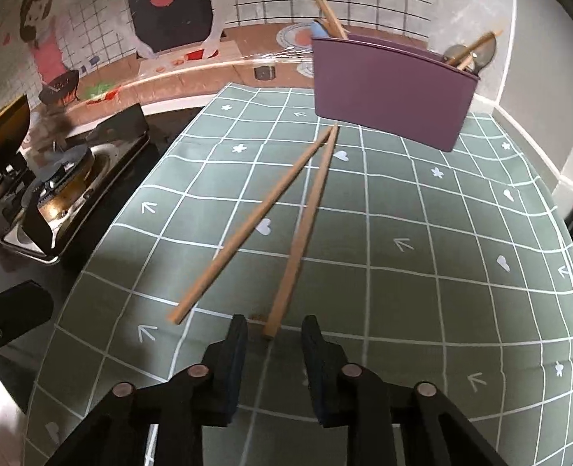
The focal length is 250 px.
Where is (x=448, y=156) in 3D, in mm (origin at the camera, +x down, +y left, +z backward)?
(-93, -188, -241)

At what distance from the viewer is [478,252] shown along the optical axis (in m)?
0.157

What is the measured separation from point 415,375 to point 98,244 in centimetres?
23.5

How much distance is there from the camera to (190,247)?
6.61 inches

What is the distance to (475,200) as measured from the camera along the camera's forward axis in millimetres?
194

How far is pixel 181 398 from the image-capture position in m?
0.058

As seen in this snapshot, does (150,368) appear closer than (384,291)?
Yes

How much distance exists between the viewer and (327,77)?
24.6cm

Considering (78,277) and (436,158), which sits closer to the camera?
(78,277)

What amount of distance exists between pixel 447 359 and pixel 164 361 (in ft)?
0.528

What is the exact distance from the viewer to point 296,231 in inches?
6.82

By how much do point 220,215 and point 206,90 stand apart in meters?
0.313

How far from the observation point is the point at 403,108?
0.774 ft

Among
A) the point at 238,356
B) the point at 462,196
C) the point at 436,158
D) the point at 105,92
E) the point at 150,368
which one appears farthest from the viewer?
the point at 105,92

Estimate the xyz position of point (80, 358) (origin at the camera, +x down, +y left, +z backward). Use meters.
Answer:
(0.077, 0.132, -0.107)

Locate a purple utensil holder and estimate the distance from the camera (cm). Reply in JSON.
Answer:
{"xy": [390, 88], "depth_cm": 22.5}

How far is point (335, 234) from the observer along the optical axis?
0.563ft

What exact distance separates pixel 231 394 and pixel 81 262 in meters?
0.178
